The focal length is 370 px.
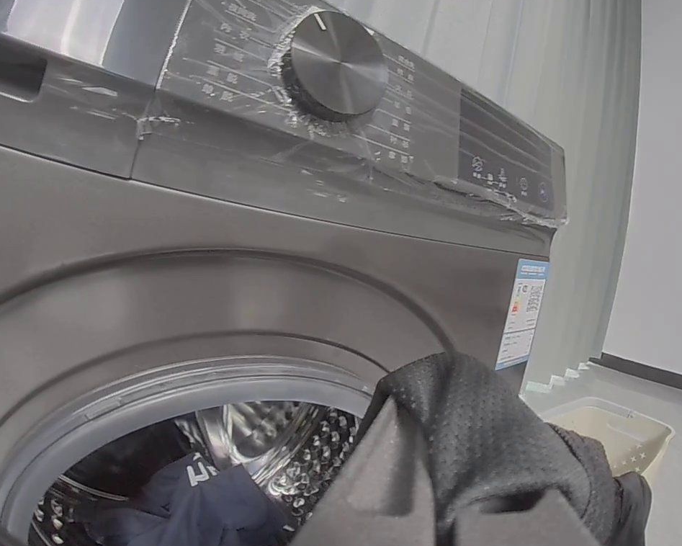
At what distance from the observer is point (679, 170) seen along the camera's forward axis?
61.74 inches

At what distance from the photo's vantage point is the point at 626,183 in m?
1.77

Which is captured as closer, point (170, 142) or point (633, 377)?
point (170, 142)

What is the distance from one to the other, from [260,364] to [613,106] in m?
2.18

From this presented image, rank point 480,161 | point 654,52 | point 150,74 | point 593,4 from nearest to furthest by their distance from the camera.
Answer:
point 150,74, point 480,161, point 593,4, point 654,52

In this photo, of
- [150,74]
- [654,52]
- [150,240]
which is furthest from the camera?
[654,52]

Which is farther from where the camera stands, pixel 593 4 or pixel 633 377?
pixel 633 377

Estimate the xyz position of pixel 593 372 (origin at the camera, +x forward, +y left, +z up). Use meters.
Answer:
(1.980, -1.485, -0.698)

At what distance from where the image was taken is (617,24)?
1.40 metres

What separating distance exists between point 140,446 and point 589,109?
1959mm

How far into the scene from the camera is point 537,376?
167.7 cm

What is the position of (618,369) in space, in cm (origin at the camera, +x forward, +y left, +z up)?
(195.7, -167.0, -70.8)

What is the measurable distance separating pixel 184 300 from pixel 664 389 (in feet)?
8.20

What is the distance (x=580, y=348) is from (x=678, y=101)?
5.457 ft

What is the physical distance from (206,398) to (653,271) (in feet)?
8.07

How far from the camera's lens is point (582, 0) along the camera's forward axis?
118.0 cm

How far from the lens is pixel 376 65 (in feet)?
0.60

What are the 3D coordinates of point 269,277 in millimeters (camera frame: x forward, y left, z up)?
(214, 40, -3)

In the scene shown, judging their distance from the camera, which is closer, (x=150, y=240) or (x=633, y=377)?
(x=150, y=240)

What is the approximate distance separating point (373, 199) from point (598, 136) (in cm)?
186.9

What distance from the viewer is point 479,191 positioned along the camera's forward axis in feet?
0.84

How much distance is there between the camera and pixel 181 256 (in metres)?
0.19

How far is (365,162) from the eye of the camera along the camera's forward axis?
205mm
